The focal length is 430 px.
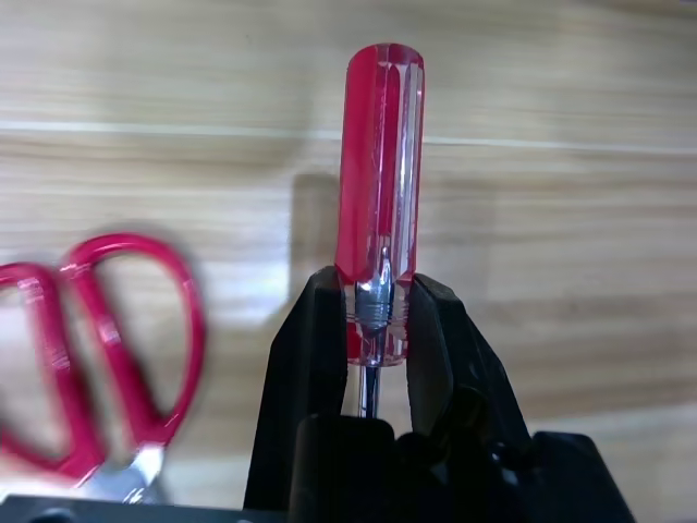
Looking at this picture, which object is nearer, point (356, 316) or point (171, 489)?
point (356, 316)

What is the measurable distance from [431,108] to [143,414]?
0.600ft

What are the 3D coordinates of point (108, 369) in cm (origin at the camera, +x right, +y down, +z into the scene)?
(-9.0, 4.0, 16.3)

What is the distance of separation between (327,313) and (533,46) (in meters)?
0.202

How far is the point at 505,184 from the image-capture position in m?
0.206

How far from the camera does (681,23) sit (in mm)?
236

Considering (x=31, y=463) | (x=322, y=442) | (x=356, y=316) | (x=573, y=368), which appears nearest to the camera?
(x=322, y=442)

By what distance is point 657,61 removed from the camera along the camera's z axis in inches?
9.06

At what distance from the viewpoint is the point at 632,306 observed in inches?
8.09

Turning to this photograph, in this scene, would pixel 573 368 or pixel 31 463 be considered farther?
pixel 573 368

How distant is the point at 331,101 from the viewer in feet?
0.652

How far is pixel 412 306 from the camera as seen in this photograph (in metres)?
0.117

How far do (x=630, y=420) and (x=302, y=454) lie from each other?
0.651ft

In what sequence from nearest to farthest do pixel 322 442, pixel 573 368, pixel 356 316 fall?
pixel 322 442 → pixel 356 316 → pixel 573 368

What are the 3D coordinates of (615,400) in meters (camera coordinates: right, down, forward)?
(0.126, 0.062, 0.196)

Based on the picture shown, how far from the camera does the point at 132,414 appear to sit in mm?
161

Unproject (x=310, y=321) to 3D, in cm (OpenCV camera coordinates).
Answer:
(-0.7, 1.3, 9.6)

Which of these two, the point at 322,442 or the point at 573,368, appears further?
the point at 573,368

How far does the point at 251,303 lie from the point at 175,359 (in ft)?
0.119

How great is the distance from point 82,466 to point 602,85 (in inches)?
11.61

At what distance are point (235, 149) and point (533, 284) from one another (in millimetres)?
149

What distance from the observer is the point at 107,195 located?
0.177m

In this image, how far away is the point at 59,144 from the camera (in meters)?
0.178
